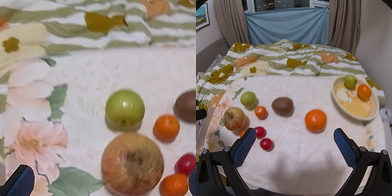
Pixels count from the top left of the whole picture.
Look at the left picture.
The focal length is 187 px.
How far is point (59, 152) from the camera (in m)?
0.237
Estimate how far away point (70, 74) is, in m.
0.311
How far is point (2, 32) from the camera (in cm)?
57.8
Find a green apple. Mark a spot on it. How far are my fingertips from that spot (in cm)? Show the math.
Where the fingertips would meet: pixel (112, 162), depth ≈ 13.1 cm
Green apple: pixel (124, 110), depth ≈ 23.3 cm
Forward = object depth - fingertip depth = 23.3 - 13.1 = 10.2 cm
Right of the fingertips ≈ 1.5 cm
Down from the fingertips ≈ -4.0 cm
Total distance = sqrt(forward^2 + right^2 + down^2) = sqrt(10.2^2 + 1.5^2 + (-4.0)^2) = 11.1 cm
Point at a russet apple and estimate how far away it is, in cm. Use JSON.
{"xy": [132, 165], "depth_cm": 18.0}
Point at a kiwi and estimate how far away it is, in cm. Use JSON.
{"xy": [193, 105], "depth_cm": 26.4}
